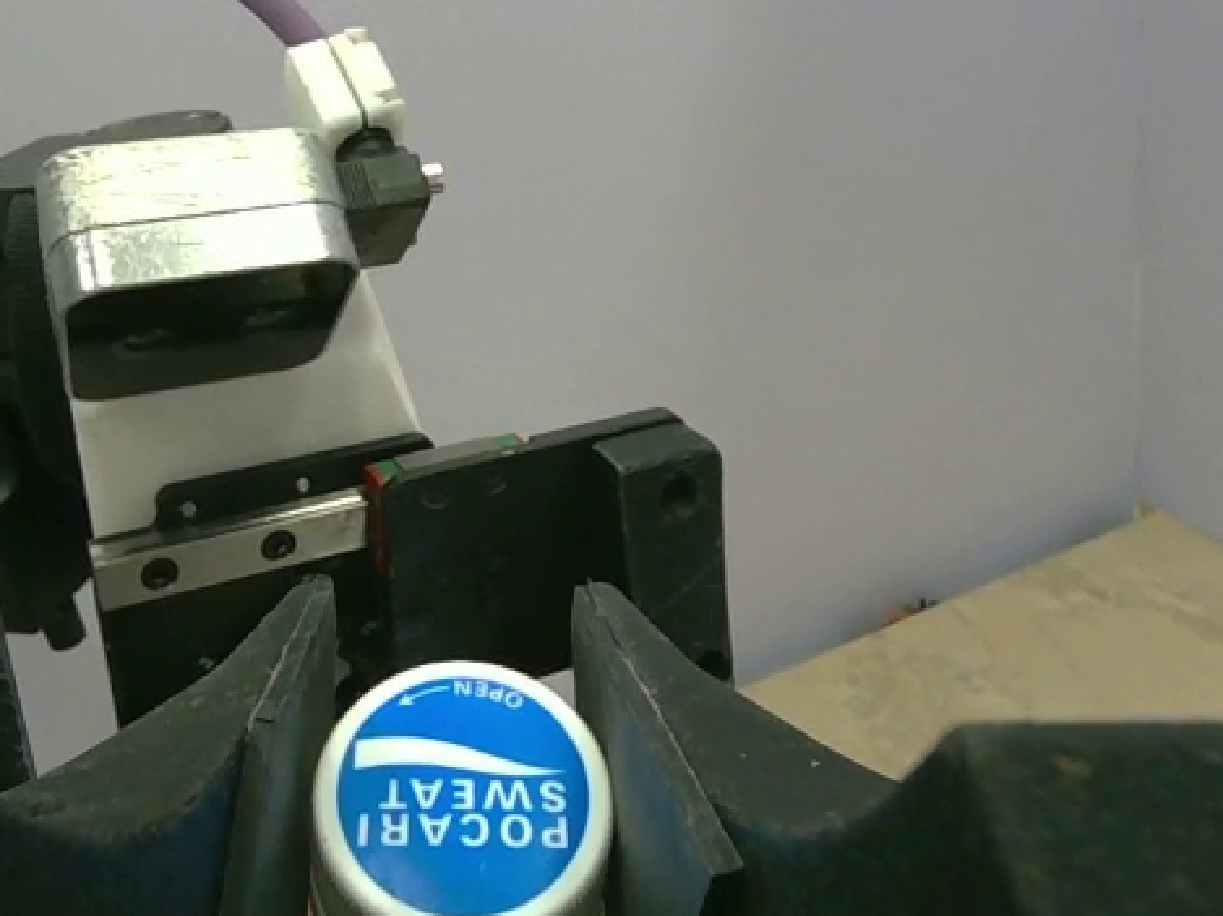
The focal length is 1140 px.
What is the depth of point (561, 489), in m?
0.21
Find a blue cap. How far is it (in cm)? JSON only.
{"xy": [460, 797], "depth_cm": 9.9}
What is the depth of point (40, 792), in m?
0.07
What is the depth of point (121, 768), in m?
0.08
